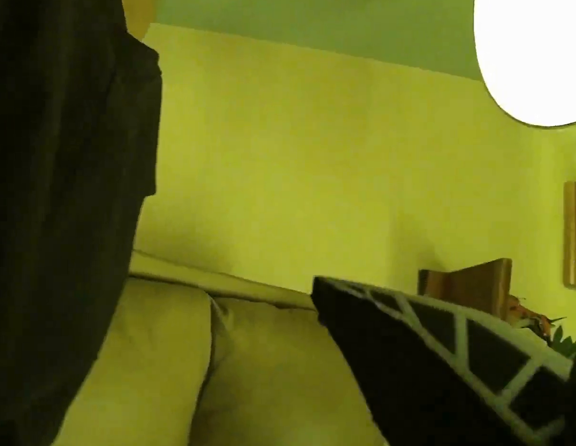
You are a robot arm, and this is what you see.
Question: the depth at the spot at (420,228)?
Answer: It's roughly 133 centimetres from the lens.

Question: Quick one: the spot at (369,32) or the spot at (433,369), which is farther out from the camera?
Answer: The spot at (369,32) is the farther one.

Question: What's farther from the viewpoint: the spot at (494,359) or the spot at (255,133)?
Answer: The spot at (255,133) is the farther one.

Question: Along the viewing direction, how far away is the spot at (337,214)?
Answer: 129 centimetres or so.

